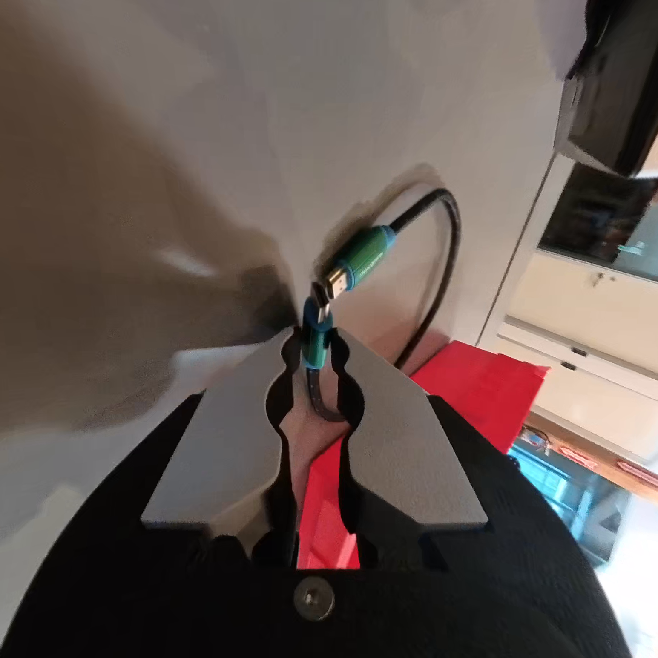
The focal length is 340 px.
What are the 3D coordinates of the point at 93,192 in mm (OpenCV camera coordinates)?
(-51, -29, 75)

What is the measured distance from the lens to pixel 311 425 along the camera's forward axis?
0.214 meters

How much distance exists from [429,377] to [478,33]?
25.0 centimetres

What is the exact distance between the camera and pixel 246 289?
123 mm

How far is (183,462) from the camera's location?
72 millimetres

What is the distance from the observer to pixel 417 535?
60mm

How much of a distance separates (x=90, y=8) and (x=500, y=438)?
30.1cm

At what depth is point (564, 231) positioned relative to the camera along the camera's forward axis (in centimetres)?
363.0

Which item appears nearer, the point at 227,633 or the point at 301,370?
the point at 227,633

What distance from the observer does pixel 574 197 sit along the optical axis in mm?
3447

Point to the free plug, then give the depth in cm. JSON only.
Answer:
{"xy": [359, 260], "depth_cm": 15.5}

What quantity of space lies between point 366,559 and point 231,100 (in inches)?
9.54

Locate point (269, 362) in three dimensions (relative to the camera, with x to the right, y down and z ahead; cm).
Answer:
(-1.9, 1.2, 10.8)

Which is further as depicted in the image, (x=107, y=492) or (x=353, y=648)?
(x=107, y=492)

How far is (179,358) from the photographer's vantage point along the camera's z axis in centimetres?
11.1

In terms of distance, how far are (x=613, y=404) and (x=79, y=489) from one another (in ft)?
17.429

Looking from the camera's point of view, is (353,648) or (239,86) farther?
(239,86)

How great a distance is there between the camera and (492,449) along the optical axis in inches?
3.07
